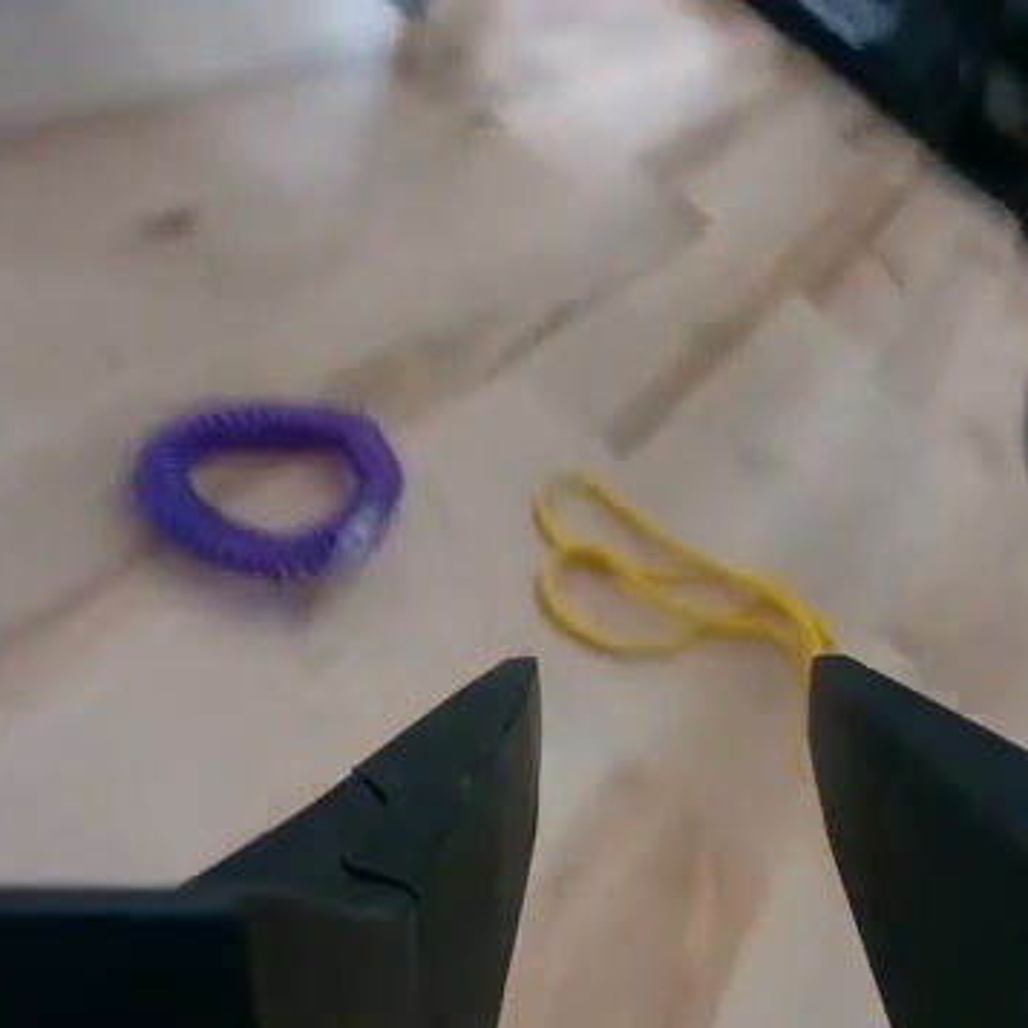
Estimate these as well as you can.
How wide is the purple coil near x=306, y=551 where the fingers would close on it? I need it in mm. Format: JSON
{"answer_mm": 52}
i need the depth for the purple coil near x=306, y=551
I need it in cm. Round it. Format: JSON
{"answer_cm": 19}
